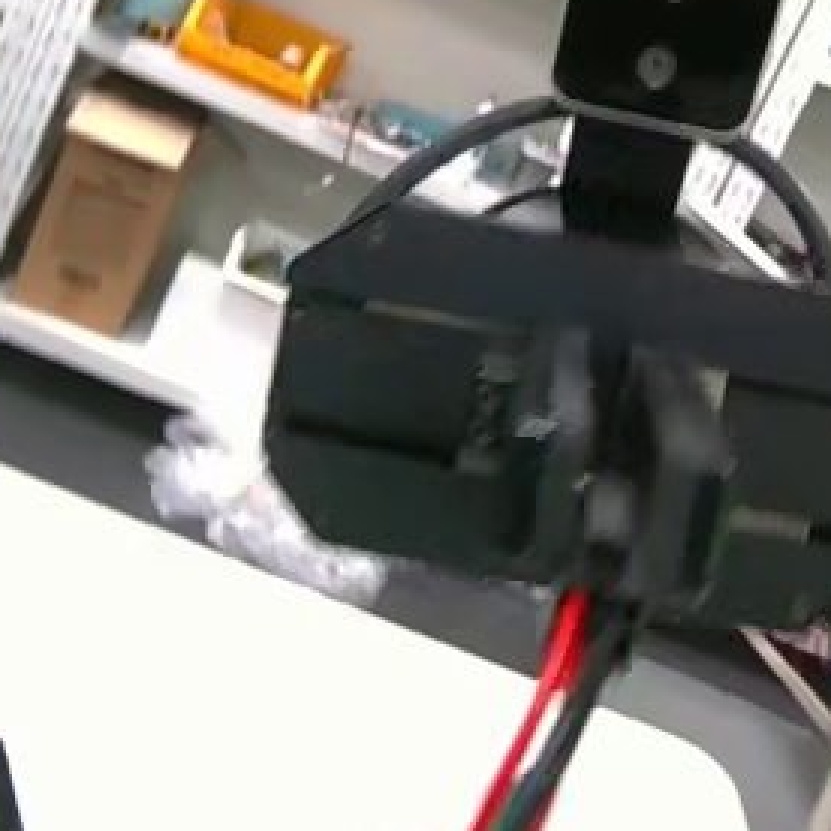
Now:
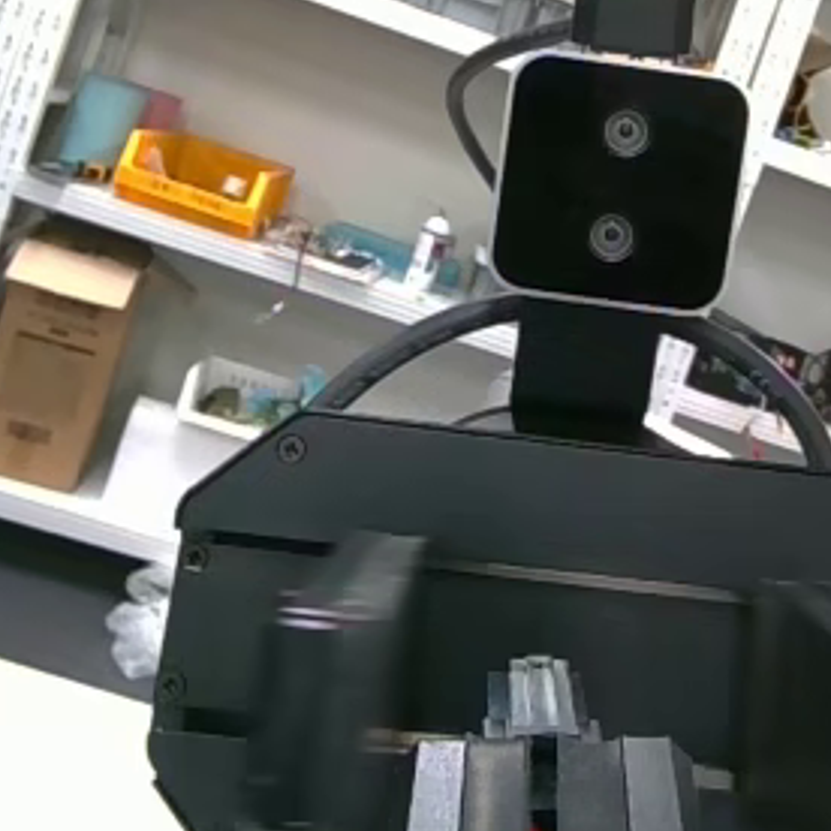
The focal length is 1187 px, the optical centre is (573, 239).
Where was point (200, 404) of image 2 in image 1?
[244, 266]
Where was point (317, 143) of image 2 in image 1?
[375, 20]
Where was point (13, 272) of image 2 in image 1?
[73, 122]
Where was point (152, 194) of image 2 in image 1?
[212, 58]
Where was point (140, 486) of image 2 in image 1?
[181, 339]
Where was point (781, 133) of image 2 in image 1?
out of view
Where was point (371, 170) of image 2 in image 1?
[426, 51]
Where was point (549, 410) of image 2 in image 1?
moved
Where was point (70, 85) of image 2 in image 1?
out of view
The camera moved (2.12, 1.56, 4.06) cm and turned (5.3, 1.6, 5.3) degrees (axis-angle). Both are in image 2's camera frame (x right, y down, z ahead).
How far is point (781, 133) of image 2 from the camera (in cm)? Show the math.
Match in image 1: out of view, so can't triangulate
Estimated depth ≈ 268.3 cm
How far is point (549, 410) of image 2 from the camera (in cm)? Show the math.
Match in image 1: it moved, so can't triangulate
Estimated depth ≈ 21.6 cm
